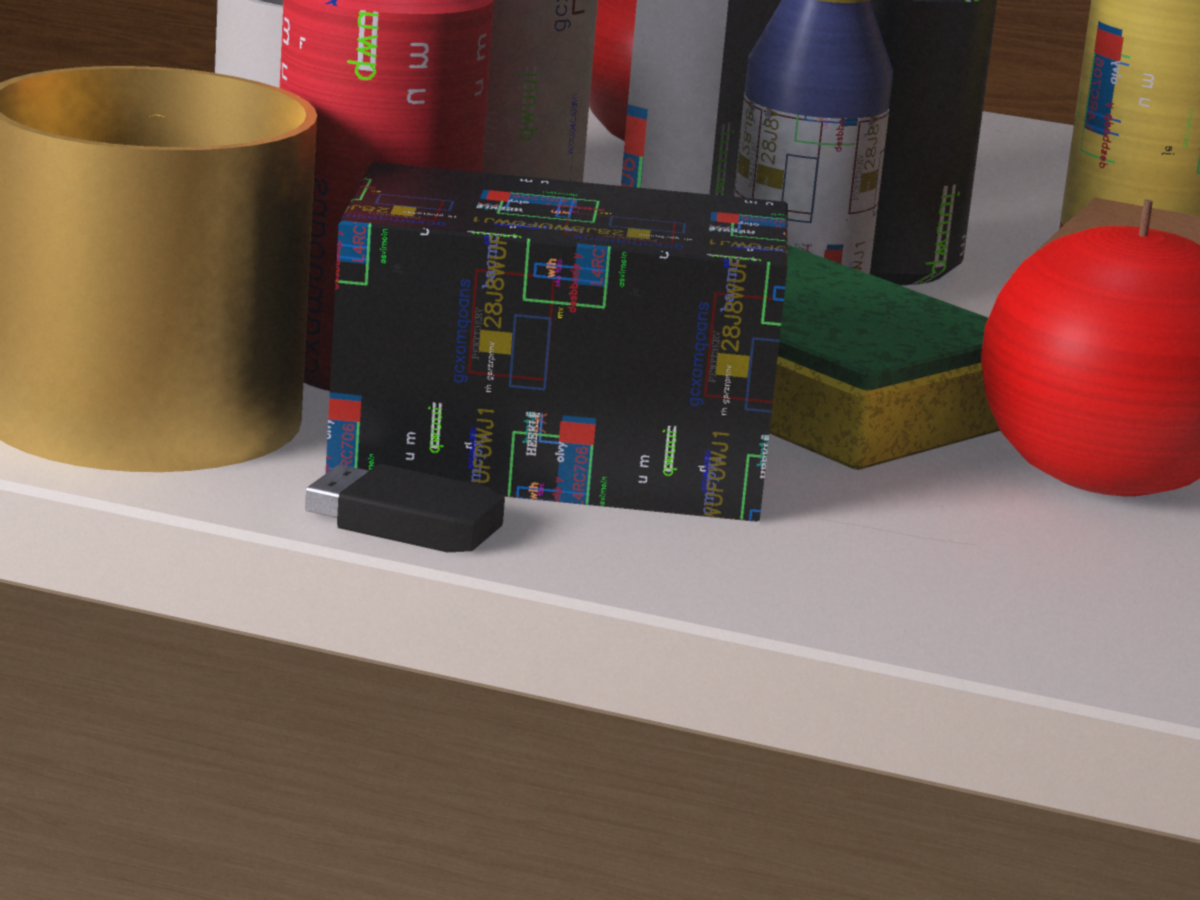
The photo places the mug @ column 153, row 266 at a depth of 80 cm.
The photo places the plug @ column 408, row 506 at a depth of 78 cm.
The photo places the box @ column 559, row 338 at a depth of 81 cm.
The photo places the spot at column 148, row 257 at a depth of 80 cm.
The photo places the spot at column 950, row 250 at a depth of 104 cm.
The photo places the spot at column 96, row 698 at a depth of 276 cm.
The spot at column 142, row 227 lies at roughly 79 cm from the camera.
